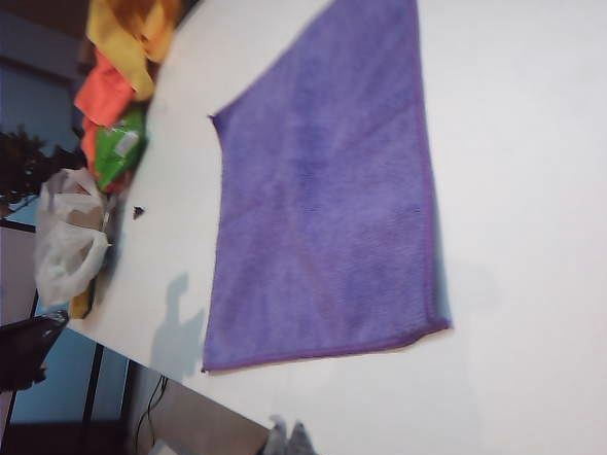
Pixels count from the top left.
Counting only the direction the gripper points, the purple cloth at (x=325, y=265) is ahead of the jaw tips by 8 in.
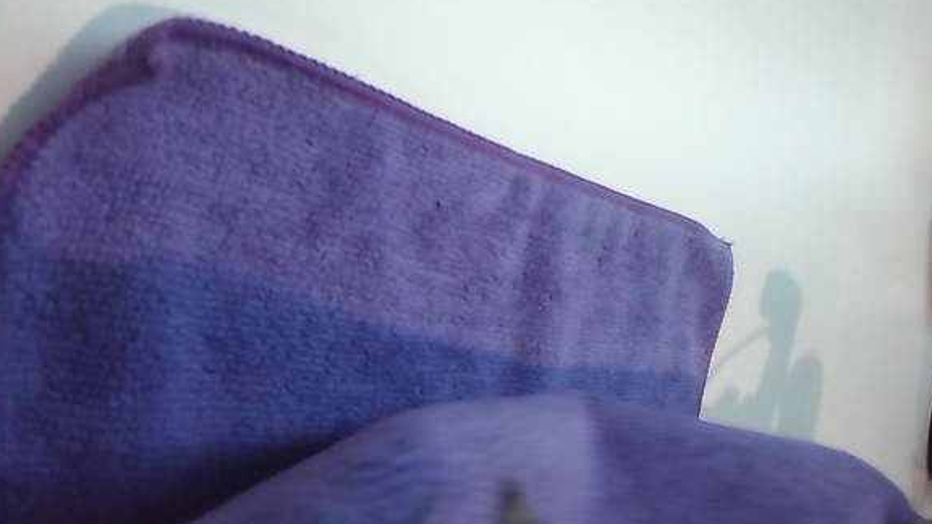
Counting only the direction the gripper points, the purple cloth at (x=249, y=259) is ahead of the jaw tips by 3 in.
